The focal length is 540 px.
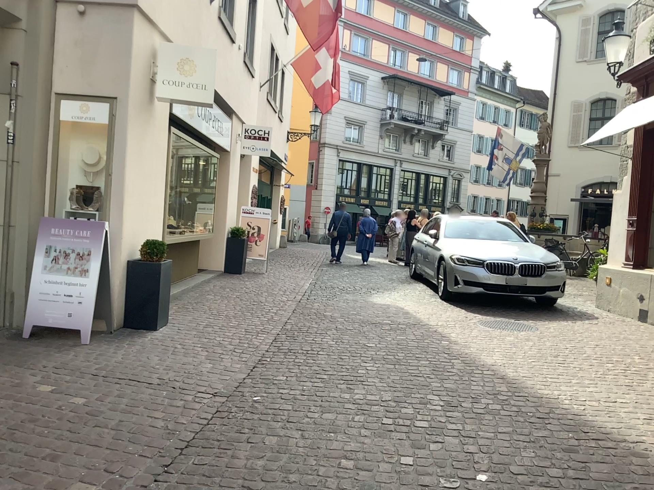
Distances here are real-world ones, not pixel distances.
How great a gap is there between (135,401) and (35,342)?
178 cm

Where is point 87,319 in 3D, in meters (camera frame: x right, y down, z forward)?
(-2.11, 0.66, 4.88)

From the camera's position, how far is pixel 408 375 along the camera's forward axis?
4.58 meters

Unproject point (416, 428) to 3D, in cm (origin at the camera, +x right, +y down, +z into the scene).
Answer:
(60, 116, 344)

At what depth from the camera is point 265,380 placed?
4336 mm

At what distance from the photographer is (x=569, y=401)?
157 inches

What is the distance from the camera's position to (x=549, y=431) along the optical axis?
3.41 m

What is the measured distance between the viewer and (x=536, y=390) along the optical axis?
4.21 m

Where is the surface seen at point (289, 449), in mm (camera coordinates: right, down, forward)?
(-189, 1168, 3109)

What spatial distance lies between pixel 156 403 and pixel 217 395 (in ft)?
1.45

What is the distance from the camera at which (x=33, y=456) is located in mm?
2826

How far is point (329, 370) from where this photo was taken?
467 centimetres

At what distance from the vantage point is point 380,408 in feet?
12.4

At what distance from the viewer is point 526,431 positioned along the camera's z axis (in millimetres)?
3408
